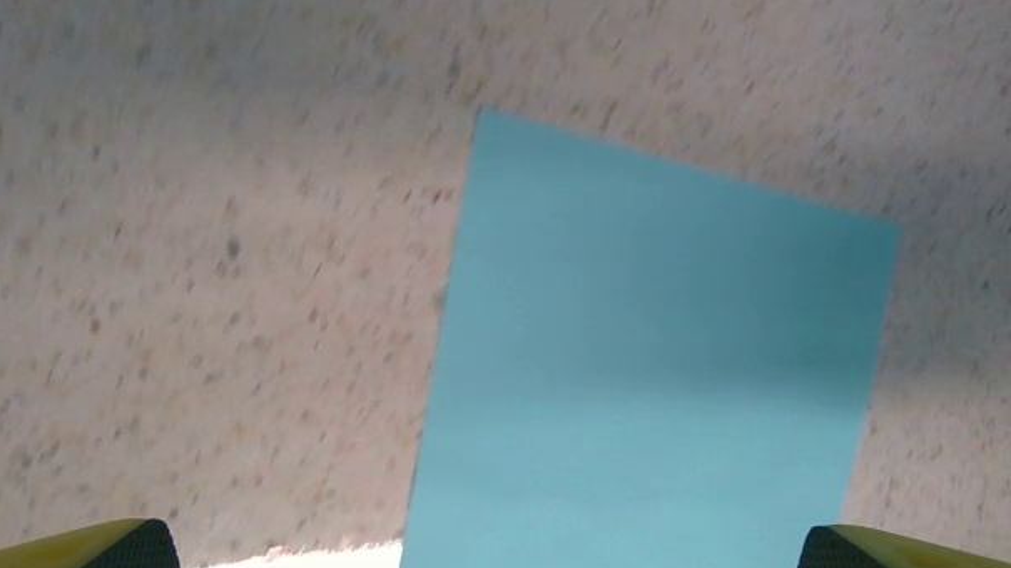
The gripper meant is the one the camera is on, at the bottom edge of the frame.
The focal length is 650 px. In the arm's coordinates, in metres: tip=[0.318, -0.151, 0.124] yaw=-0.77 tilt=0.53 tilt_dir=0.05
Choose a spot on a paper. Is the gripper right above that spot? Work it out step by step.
Paper: at (660, 339)
Where the gripper would land: (350, 395)
Error right in the image: about 0.112 m
Error up in the image: about 0.011 m
Image right, in the arm's axes = (cos(yaw), sin(yaw)) = (cos(-0.77), sin(-0.77)) = (0.718, -0.696)
Image up, in the arm's axes = (-sin(yaw), cos(yaw)) = (0.696, 0.718)
Move = error right * image right + error up * image up = 0.112 * (0.718, -0.696) + 0.011 * (0.696, 0.718) = (0.088, -0.070) m
Goal = tip + move = (0.318, -0.151) + (0.088, -0.070) = (0.406, -0.221) m
Distance to move = sqrt(0.088^2 + (-0.070)^2) = 0.112 m
Lined up (within 0.02 m)? 0.112 >= 0.02, so no
